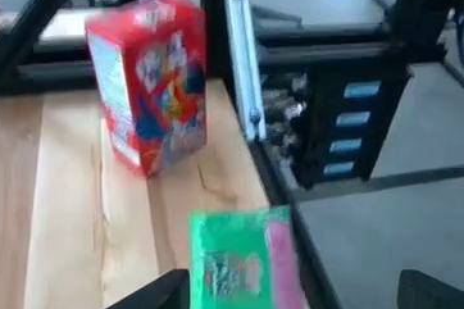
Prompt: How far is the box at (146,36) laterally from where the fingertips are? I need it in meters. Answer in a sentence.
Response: Centering the tool tip on the box at (146,36) calls for a sideways translation of 0.087m to the left.

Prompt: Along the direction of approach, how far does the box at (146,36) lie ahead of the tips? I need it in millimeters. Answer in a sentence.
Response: The gripper's remaining advance to be level with the box at (146,36) is 203mm.

